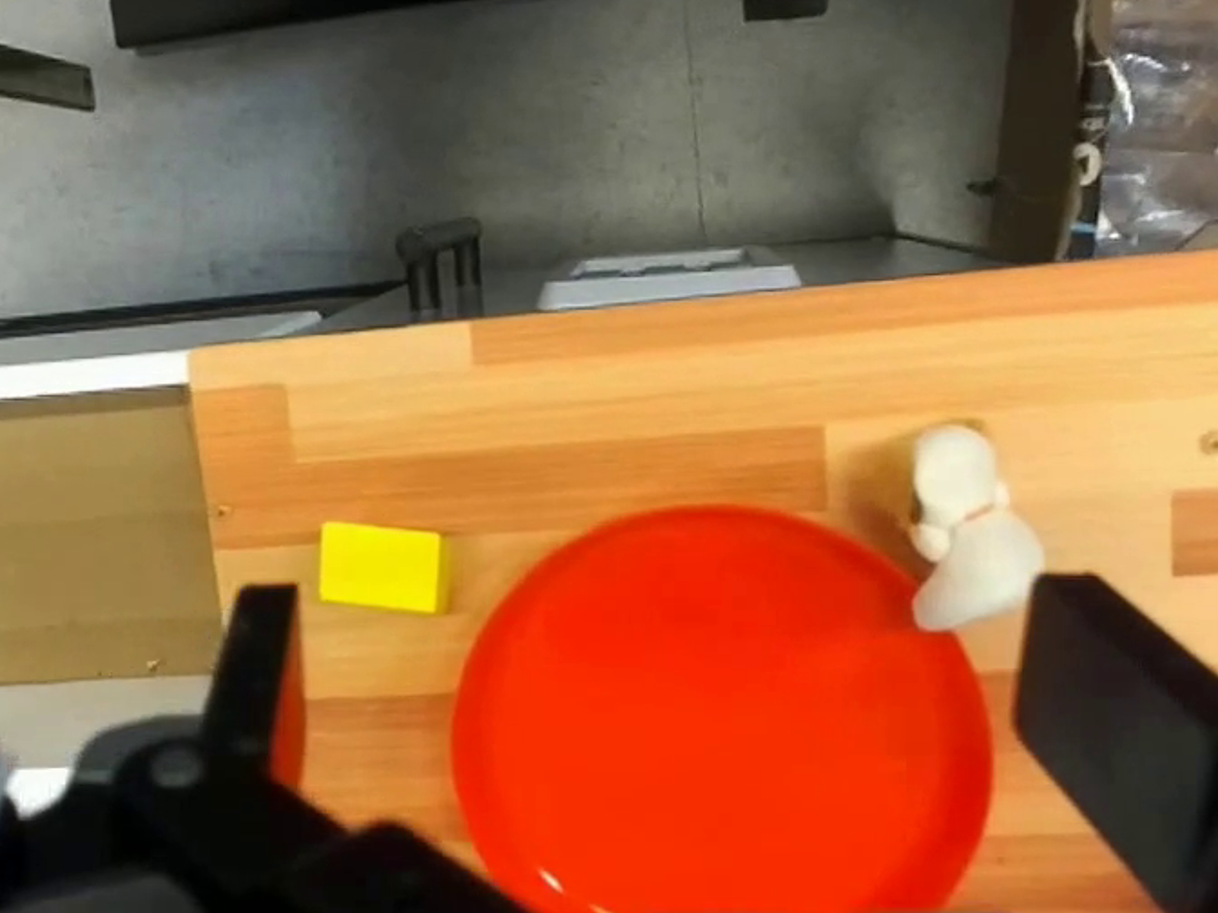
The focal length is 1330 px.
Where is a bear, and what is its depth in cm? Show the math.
Location: (977, 555)
Edge pixels: (975, 429), (979, 621)
Apparent span = √((979 - 975)² + (621 - 429)²) = 192 px
Actual span ≈ 6.2 cm
Distance from the camera = focal length × actual span / apparent span = 1330 × 6.2 / 192 = 42.9 cm
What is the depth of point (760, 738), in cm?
47.9
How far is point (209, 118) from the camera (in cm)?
104.8
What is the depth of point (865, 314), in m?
0.45
